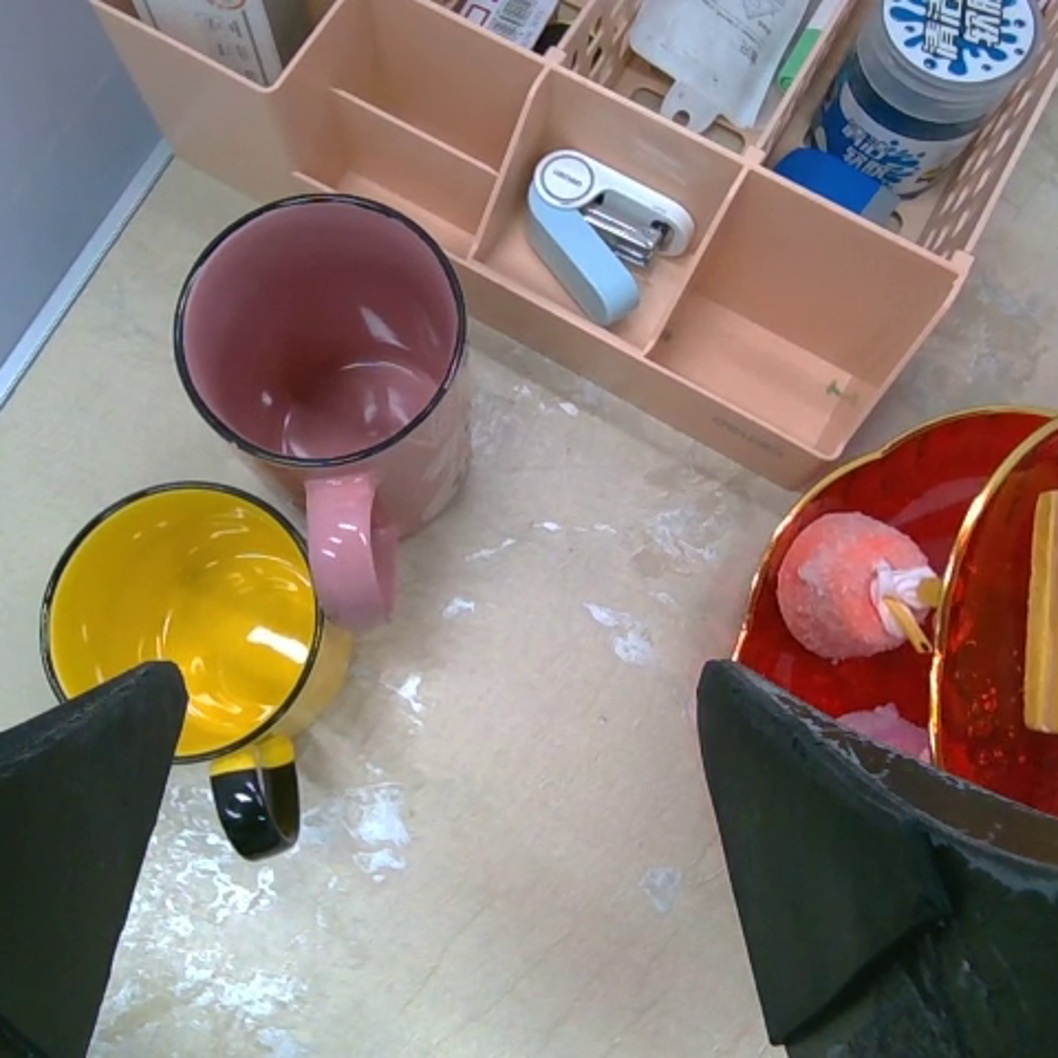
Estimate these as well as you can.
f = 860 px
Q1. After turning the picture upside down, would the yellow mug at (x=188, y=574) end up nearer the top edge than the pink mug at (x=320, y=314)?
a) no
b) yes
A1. b

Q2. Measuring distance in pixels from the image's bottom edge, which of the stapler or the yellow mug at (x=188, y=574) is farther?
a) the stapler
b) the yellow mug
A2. a

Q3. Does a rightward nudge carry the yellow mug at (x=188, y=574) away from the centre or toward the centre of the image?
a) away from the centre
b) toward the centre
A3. b

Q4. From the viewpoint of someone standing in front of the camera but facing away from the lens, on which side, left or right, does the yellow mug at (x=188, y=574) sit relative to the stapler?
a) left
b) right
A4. a

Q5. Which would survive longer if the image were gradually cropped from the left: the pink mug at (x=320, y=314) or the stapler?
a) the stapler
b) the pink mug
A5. a

